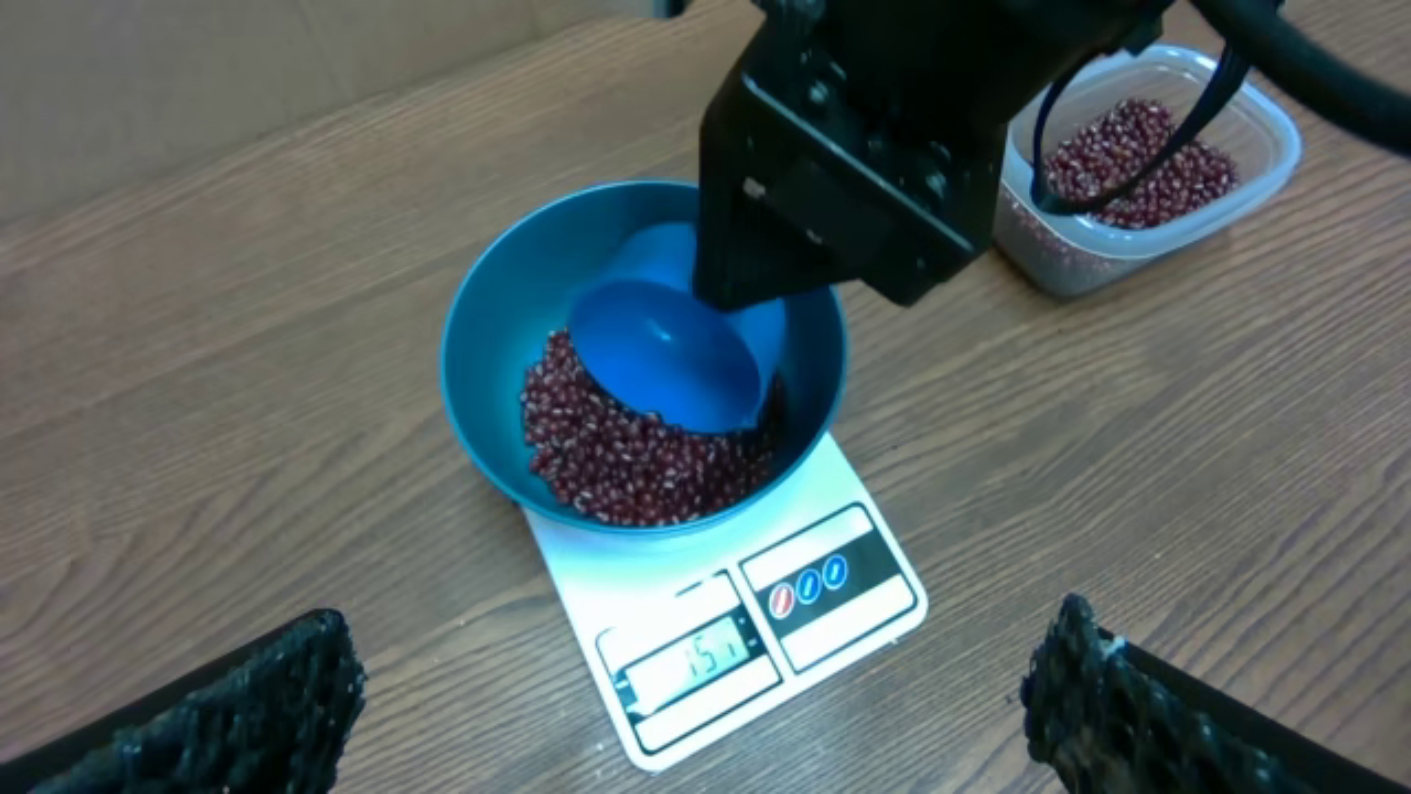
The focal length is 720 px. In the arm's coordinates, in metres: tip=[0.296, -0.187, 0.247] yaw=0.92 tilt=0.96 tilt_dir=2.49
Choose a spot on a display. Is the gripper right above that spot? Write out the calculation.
Display: at (695, 658)
Where the gripper would land: (697, 747)
Offset right in the picture: about -0.001 m
Offset up in the picture: about 0.036 m
Picture right, in the arm's axes = (cos(yaw), sin(yaw)) = (cos(0.92), sin(0.92)) = (0.606, 0.796)
Picture up, in the arm's axes = (-sin(yaw), cos(yaw)) = (-0.796, 0.606)
Move = offset right * picture right + offset up * picture up = -0.001 * (0.606, 0.796) + 0.036 * (-0.796, 0.606) = (-0.029, 0.021) m
Goal = tip + move = (0.296, -0.187) + (-0.029, 0.021) = (0.267, -0.166) m
Length of the move = sqrt((-0.029)^2 + 0.021^2) = 0.036 m
Lined up (within 0.02 m)? 0.036 >= 0.02, so no
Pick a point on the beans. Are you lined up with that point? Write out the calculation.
Beans: at (625, 451)
Where the gripper would land: (697, 747)
Offset right in the picture: about -0.034 m
Offset up in the picture: about 0.117 m
Picture right, in the arm's axes = (cos(yaw), sin(yaw)) = (cos(0.92), sin(0.92)) = (0.606, 0.796)
Picture up, in the arm's axes = (-sin(yaw), cos(yaw)) = (-0.796, 0.606)
Move = offset right * picture right + offset up * picture up = -0.034 * (0.606, 0.796) + 0.117 * (-0.796, 0.606) = (-0.114, 0.044) m
Goal = tip + move = (0.296, -0.187) + (-0.114, 0.044) = (0.182, -0.143) m
Length of the move = sqrt((-0.114)^2 + 0.044^2) = 0.122 m
Lined up (within 0.02 m)? 0.122 >= 0.02, so no
